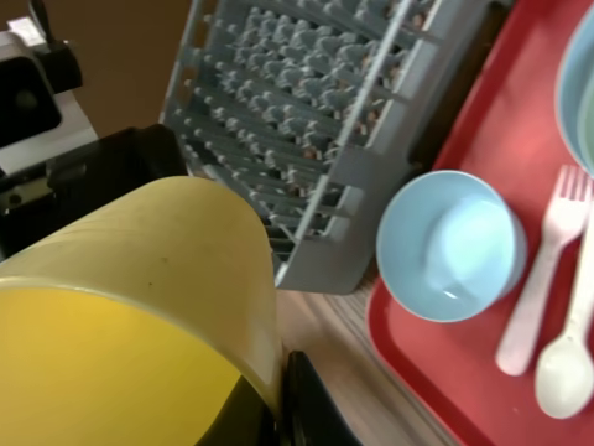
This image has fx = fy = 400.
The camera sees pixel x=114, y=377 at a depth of 10.9 cm.
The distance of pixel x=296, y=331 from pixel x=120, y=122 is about 58.4 cm.
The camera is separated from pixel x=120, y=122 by 81.5 cm.
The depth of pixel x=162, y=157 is 21.2 cm.
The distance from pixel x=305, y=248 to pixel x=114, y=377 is 28.2 cm.
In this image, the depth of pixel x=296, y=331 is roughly 52.3 cm.
